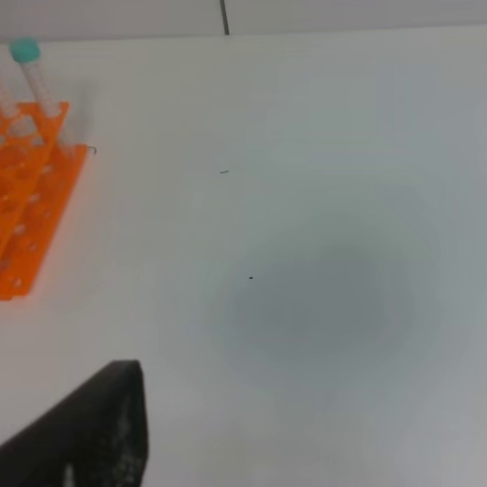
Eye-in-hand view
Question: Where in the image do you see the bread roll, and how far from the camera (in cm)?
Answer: This photo doesn't show any bread roll.

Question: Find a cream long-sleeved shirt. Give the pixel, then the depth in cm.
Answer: This image doesn't seem to have a cream long-sleeved shirt in it.

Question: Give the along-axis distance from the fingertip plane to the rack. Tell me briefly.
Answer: 34.5 cm ahead.

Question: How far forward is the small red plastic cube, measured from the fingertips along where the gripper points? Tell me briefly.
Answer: I don't see the small red plastic cube anywhere in the frame.

